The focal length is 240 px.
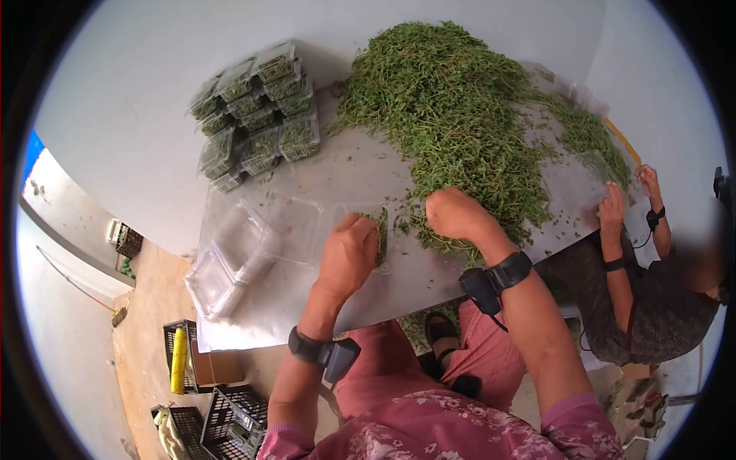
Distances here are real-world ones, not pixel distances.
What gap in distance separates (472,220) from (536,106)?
26.76 inches

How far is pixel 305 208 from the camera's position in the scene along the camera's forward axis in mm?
493

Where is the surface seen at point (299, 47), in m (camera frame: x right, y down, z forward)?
(-0.248, -0.607, 0.540)

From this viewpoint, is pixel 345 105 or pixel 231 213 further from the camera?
pixel 345 105

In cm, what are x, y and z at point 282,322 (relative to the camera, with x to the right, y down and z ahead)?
(-17.5, 15.8, 39.4)

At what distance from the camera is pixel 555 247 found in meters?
0.378

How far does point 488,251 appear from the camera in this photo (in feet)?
0.912

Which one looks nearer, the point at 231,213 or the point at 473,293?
the point at 473,293

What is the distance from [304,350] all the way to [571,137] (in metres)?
0.869

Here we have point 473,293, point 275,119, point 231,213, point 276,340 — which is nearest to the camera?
point 473,293

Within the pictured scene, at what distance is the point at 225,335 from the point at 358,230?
0.373 metres

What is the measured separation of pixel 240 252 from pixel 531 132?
2.664ft

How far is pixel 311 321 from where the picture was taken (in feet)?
0.954

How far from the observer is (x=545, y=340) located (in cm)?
22.9

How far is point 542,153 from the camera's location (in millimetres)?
496

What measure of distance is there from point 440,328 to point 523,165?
0.500 metres

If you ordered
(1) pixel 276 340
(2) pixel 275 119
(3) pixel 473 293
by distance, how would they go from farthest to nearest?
(2) pixel 275 119 > (1) pixel 276 340 > (3) pixel 473 293

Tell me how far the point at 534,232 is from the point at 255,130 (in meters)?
0.757

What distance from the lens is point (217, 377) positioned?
880 millimetres

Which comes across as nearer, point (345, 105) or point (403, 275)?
point (403, 275)

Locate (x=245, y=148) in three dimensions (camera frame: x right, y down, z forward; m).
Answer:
(-0.363, -0.245, 0.549)

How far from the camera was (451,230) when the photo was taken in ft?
1.015

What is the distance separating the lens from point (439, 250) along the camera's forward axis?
40.8 centimetres
